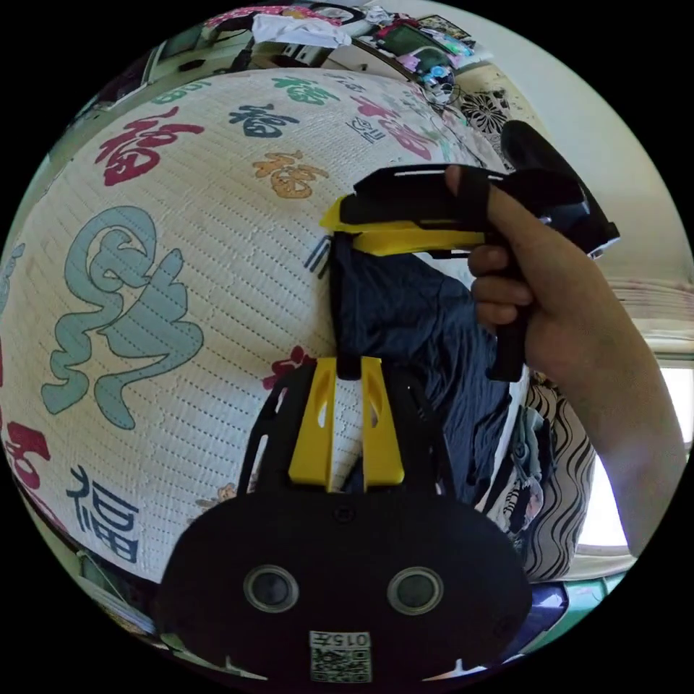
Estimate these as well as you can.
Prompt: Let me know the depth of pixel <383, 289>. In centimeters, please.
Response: 18.0cm.

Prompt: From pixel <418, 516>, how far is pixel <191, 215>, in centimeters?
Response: 19.7cm.

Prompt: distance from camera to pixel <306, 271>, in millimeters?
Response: 141mm.

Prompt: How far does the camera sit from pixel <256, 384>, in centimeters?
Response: 12.6cm.

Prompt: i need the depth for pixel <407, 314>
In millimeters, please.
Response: 196mm.

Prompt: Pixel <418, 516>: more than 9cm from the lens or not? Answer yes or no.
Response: No.

